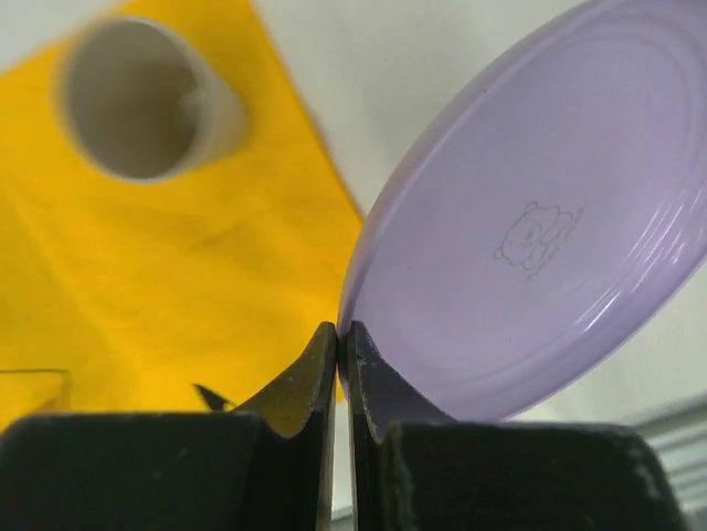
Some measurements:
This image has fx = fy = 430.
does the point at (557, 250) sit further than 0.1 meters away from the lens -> yep
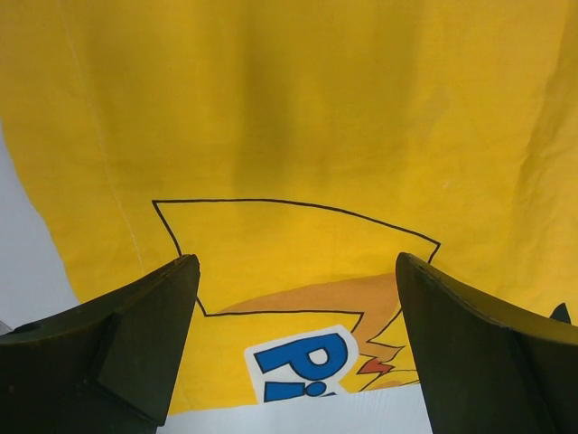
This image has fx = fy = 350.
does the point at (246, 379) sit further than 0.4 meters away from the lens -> nope
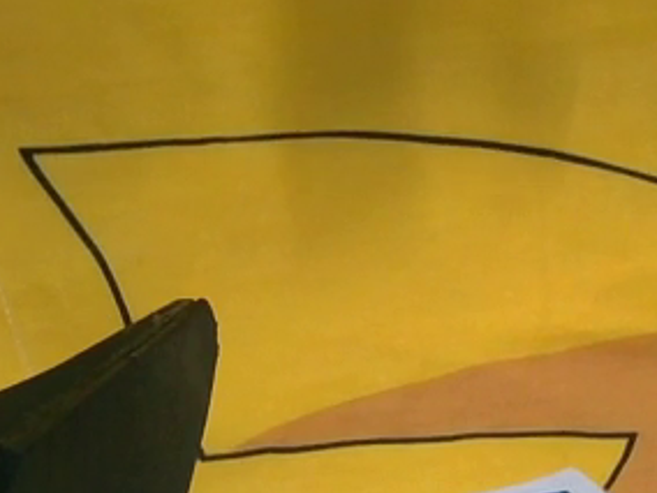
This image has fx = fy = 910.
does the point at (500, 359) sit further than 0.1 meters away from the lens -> yep
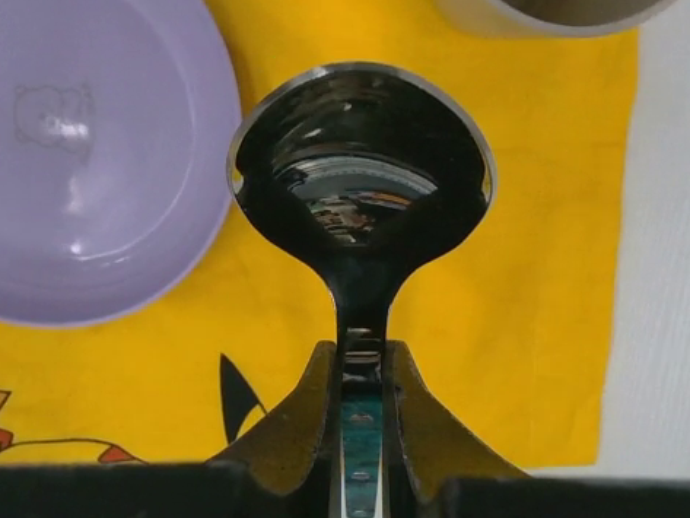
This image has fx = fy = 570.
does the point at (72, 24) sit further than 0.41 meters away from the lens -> nope
